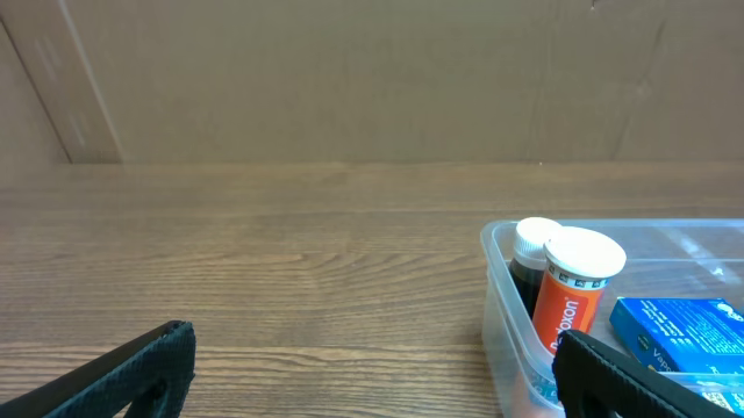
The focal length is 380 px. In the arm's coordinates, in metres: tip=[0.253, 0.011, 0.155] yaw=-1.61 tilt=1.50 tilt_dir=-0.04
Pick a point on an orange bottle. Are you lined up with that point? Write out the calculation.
Orange bottle: pixel (572, 289)
Going straight down, the gripper lands: below the picture
Error right in the picture ≈ 0.091 m
Error up in the picture ≈ 0.066 m
Picture right, in the arm's axes = (cos(yaw), sin(yaw)) = (cos(-1.61), sin(-1.61)) = (-0.039, -0.999)
Picture up, in the arm's axes = (-sin(yaw), cos(yaw)) = (0.999, -0.039)
Move = error right * picture right + error up * picture up = 0.091 * (-0.039, -0.999) + 0.066 * (0.999, -0.039) = (0.062, -0.093) m
Goal = tip + move = (0.253, 0.011) + (0.062, -0.093) = (0.315, -0.082) m
Distance to move = sqrt(0.062^2 + (-0.093)^2) = 0.112 m
Lined up (within 0.02 m)? 0.112 >= 0.02, so no
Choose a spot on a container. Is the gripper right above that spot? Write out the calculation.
Container: pixel (501, 304)
Going straight down, the gripper lands: below the picture
Error right in the picture ≈ 0.073 m
Error up in the picture ≈ 0.095 m
Picture right, in the arm's axes = (cos(yaw), sin(yaw)) = (cos(-1.61), sin(-1.61)) = (-0.039, -0.999)
Picture up, in the arm's axes = (-sin(yaw), cos(yaw)) = (0.999, -0.039)
Move = error right * picture right + error up * picture up = 0.073 * (-0.039, -0.999) + 0.095 * (0.999, -0.039) = (0.092, -0.077) m
Goal = tip + move = (0.253, 0.011) + (0.092, -0.077) = (0.345, -0.066) m
Distance to move = sqrt(0.092^2 + (-0.077)^2) = 0.120 m
Lined up (within 0.02 m)? 0.120 >= 0.02, so no
